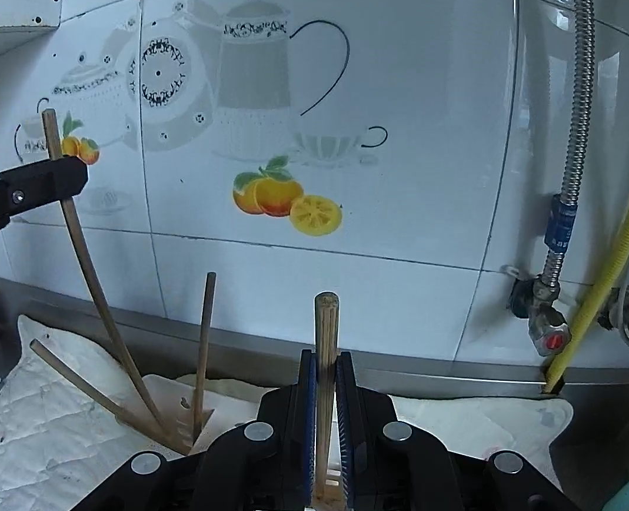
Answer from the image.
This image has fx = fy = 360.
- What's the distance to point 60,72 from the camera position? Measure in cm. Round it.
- 29 cm
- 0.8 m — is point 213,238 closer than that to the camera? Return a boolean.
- True
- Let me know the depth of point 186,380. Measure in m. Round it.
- 0.38 m
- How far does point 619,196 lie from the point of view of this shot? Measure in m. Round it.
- 0.24 m
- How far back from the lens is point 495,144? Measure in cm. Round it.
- 26 cm
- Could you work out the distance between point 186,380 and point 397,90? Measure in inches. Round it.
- 14 in
